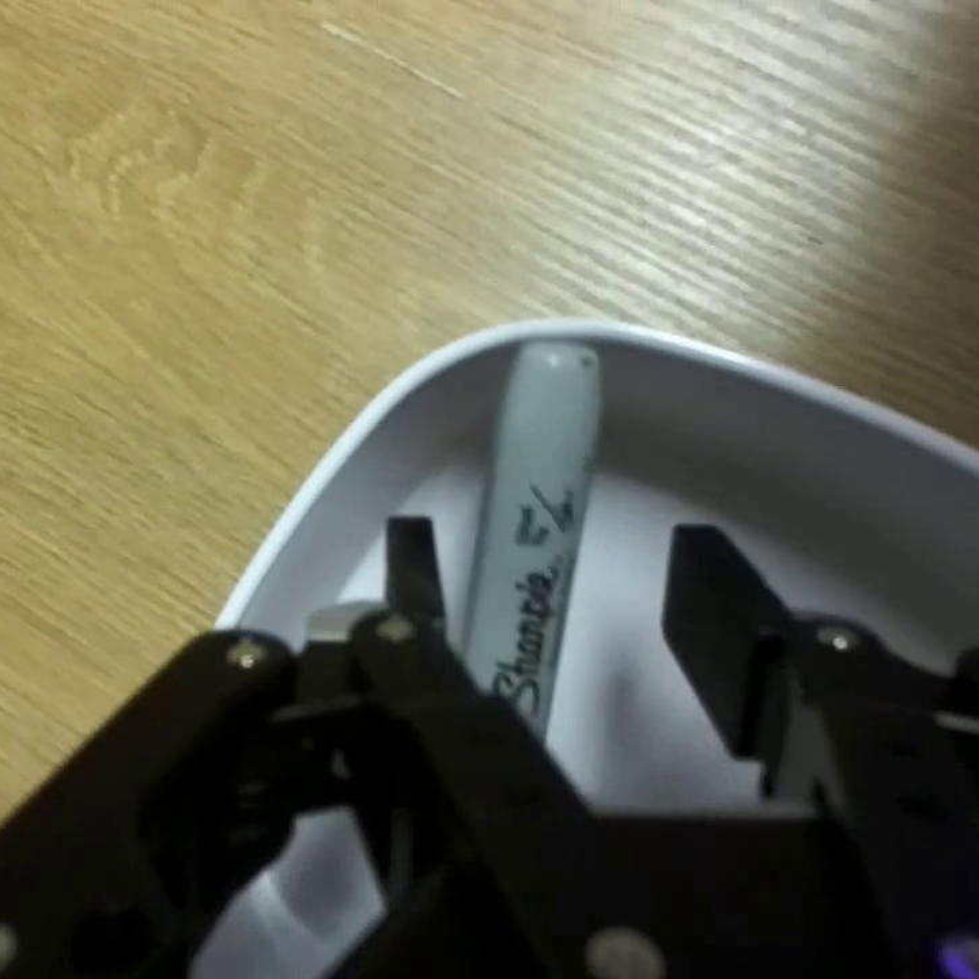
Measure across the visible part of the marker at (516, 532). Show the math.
Real span ≈ 1.8 cm
Endpoints: (480, 527), (580, 543)
Span in the image = √((580 - 480)² + (543 - 527)²) = 101 px
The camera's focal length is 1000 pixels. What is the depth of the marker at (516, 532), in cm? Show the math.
Distance = focal length · real span / span in the image = 1000 · 1.8 / 101 = 17.8 cm
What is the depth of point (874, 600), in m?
0.212
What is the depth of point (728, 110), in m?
0.235
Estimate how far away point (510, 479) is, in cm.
17.9
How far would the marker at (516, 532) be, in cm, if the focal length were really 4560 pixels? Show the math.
Distance = focal length · real span / span in the image = 4560 · 1.8 / 101 = 81.3 cm
